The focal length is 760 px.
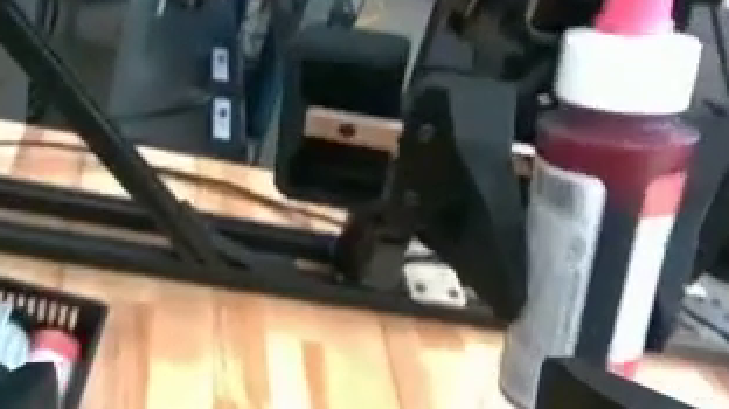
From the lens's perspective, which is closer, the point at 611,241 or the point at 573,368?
the point at 573,368

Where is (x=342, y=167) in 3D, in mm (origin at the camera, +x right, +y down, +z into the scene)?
(-9, -13, 279)

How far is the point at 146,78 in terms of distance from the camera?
2.260 m

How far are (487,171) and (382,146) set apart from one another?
0.170ft

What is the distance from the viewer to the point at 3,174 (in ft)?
1.978

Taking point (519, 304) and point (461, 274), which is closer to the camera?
point (519, 304)

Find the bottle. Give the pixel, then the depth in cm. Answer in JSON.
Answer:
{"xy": [613, 164], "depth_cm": 17.5}

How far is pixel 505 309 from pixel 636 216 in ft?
0.134

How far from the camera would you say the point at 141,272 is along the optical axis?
575mm

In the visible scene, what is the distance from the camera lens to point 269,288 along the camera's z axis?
0.606 m

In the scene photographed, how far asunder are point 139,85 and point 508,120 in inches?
82.24

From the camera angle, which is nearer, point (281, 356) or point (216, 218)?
point (281, 356)

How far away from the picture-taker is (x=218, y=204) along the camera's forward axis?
67.7 cm

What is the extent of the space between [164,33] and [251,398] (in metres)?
2.221

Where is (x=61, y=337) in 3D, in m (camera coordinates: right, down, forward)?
(-0.187, 0.082, 0.445)

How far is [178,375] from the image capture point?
0.507 m

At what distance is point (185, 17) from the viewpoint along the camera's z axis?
2689 mm

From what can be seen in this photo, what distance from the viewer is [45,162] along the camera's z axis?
24.91 inches
